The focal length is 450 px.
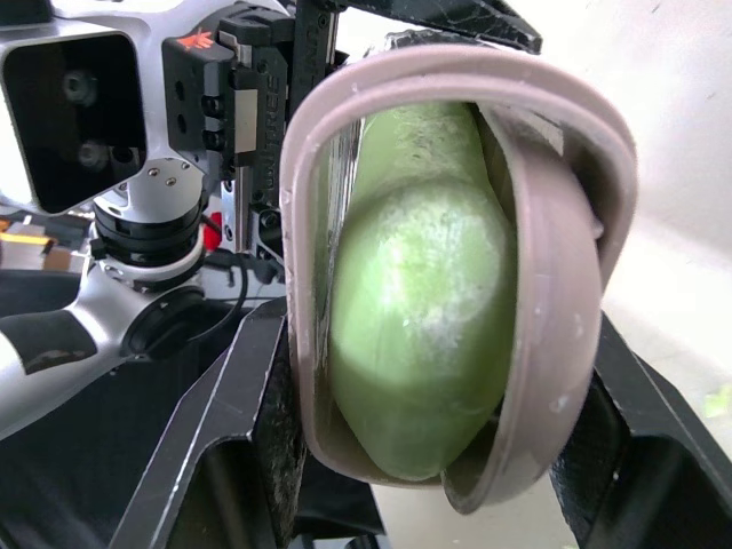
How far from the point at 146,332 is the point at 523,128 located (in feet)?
1.06

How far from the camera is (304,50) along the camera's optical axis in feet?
0.45

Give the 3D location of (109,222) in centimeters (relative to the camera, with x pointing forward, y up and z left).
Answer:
(26.4, 3.0, 15.2)

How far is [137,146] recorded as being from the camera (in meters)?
0.14

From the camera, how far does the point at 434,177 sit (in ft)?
0.20

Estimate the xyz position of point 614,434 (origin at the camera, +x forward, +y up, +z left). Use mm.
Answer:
(59, -22, -33)

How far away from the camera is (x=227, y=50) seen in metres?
0.13

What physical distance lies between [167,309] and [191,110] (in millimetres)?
224

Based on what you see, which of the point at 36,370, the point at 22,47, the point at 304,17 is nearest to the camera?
the point at 22,47

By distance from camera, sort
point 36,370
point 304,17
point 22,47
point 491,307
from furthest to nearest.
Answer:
point 36,370 → point 304,17 → point 22,47 → point 491,307

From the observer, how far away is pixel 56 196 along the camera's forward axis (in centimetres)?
12.5

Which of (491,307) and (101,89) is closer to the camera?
(491,307)

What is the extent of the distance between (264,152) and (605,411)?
0.405 ft

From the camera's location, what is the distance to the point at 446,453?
0.208 ft

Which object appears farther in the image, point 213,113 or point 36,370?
point 36,370

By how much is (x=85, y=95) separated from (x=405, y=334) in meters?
0.12

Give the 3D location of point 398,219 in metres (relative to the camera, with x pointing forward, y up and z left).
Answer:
(0.058, 0.007, -0.004)

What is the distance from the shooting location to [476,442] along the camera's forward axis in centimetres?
6.7

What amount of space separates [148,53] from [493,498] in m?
0.15

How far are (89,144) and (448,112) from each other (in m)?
0.11

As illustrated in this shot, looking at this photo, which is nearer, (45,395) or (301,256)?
(301,256)

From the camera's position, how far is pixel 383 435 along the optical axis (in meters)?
0.06

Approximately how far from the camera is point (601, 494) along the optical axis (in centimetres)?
6.1
